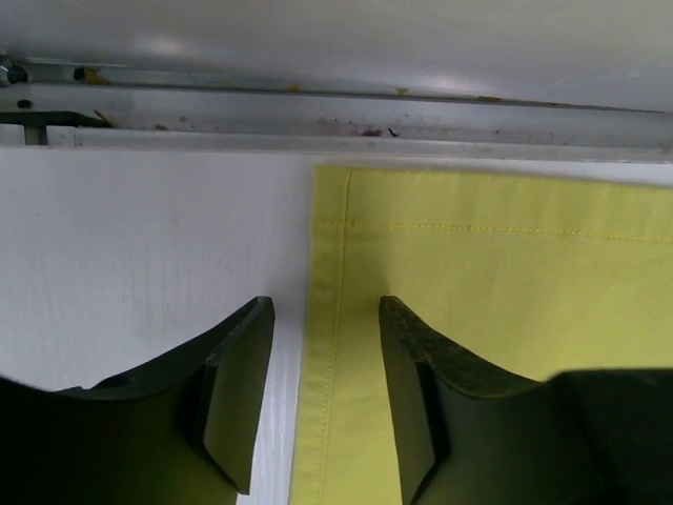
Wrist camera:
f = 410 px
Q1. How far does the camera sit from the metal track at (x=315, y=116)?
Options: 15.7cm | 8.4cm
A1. 15.7cm

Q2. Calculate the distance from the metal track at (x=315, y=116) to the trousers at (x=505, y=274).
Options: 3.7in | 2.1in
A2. 3.7in

